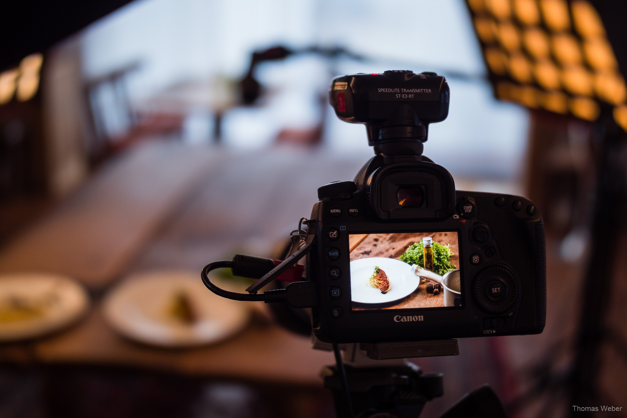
**Has the canon dslr camera got more than 0.7 metres of space between it and the camera? Yes or no?**
No.

**What distance separates the cable connector plug near <294, 294> from the camera?**
0.422 metres.

**I'd like the distance from the camera to pixel <397, 300>.**
0.427 metres.

**Give the depth of pixel <441, 313> relative to the camera.**
0.429 metres.

